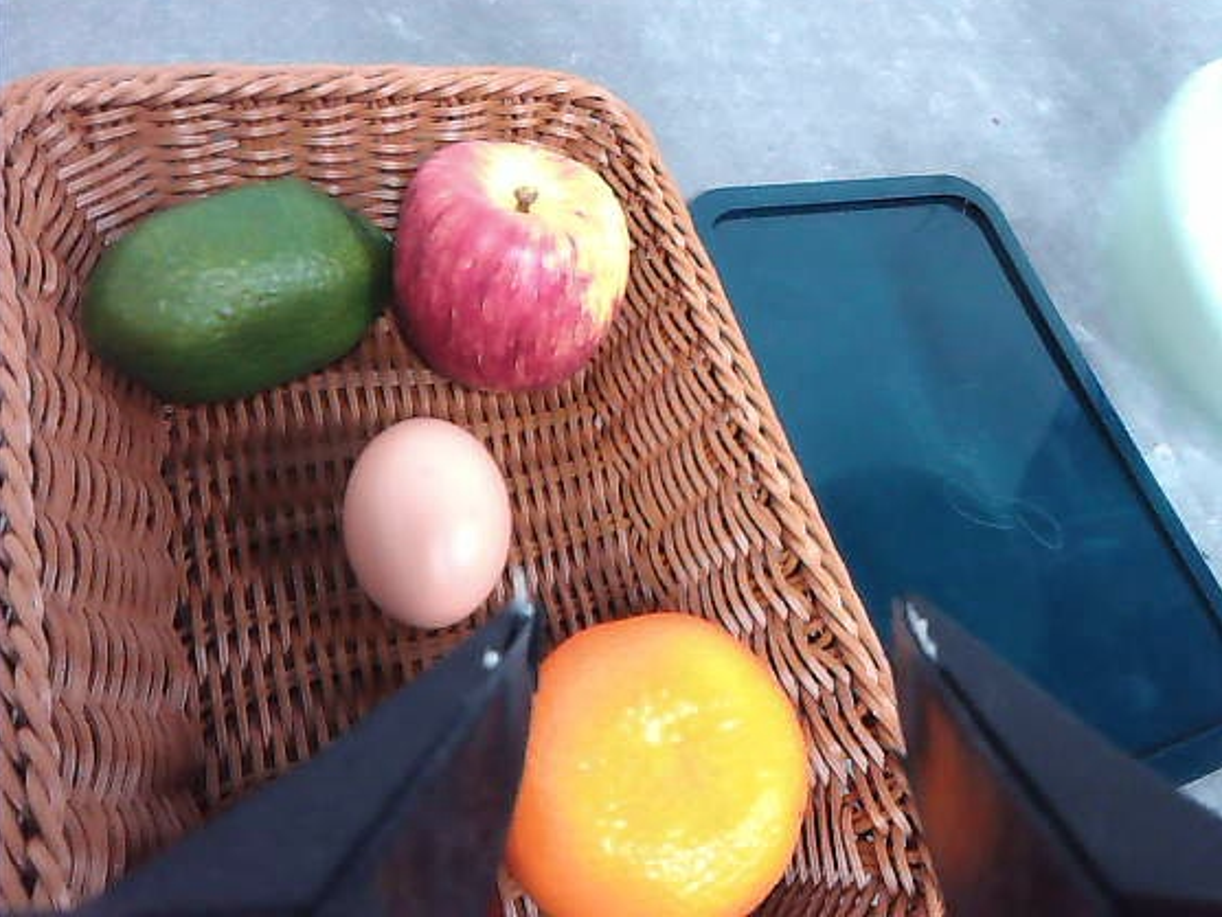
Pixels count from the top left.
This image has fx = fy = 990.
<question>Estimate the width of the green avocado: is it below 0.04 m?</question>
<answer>Nope</answer>
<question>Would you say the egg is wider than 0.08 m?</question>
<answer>Nope</answer>
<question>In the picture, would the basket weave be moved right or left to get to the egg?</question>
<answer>right</answer>
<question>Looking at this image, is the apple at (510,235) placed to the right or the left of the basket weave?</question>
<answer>right</answer>
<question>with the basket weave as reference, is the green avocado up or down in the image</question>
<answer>up</answer>
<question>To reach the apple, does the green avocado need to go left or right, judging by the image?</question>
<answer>right</answer>
